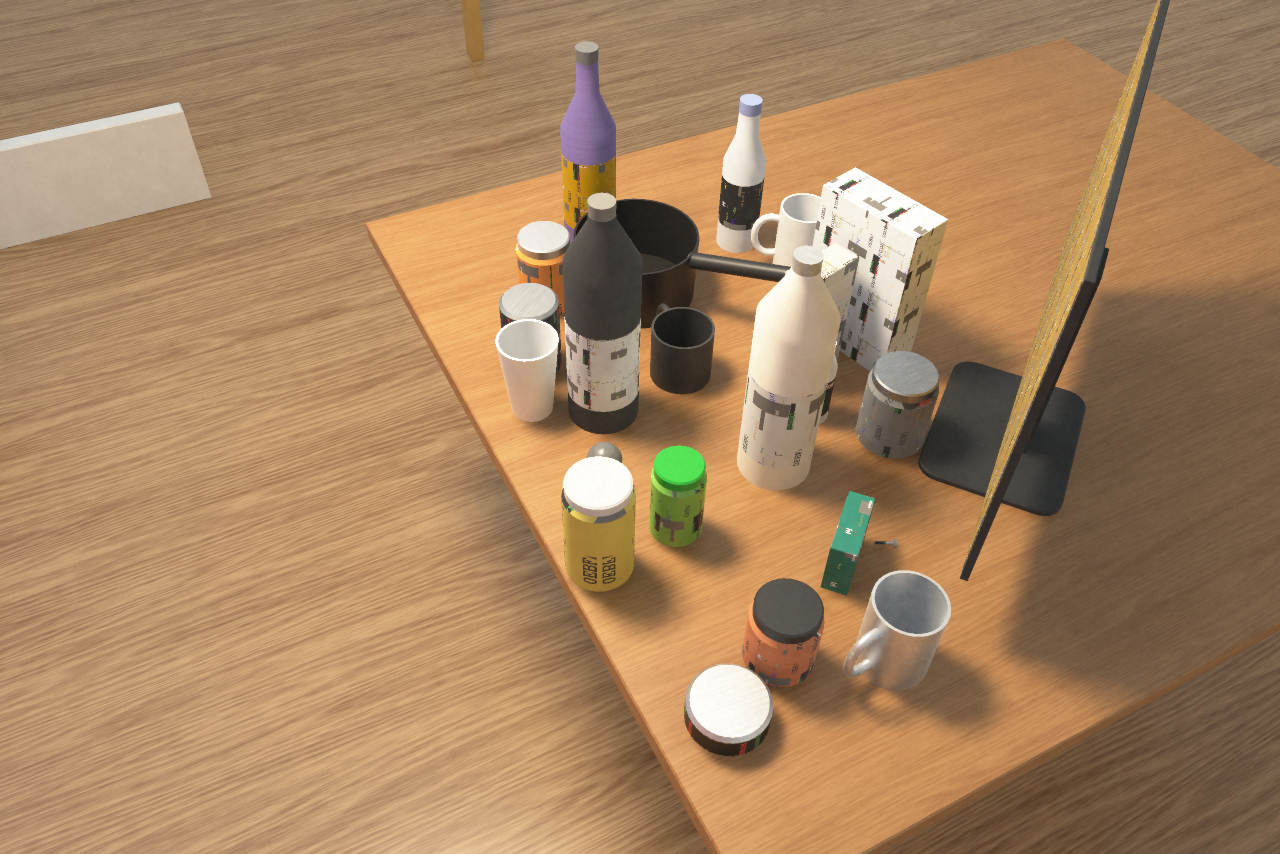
[INFO] distance from the mug at (681, 362) to the cup at (529, 374): 0.19 m
[INFO] nearer to lens (the bottle at (788, 375) / the mug at (681, 362)): the bottle
[INFO] camera proximity the cup at (529, 374) vs the point at (1233, 731): the cup at (529, 374)
[INFO] the point at (118, 554) camera range: 2.03 m
